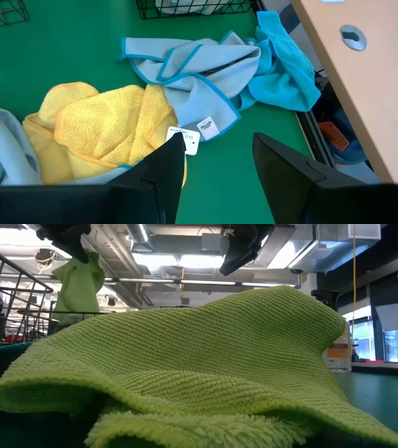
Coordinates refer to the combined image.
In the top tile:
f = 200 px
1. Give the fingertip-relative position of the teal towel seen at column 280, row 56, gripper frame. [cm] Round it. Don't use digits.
fifteen centimetres right, two centimetres up and thirty centimetres forward
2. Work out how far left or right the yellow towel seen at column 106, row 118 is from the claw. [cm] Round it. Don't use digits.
fourteen centimetres left
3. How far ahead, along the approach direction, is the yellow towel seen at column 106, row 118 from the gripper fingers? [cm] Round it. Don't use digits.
seventeen centimetres
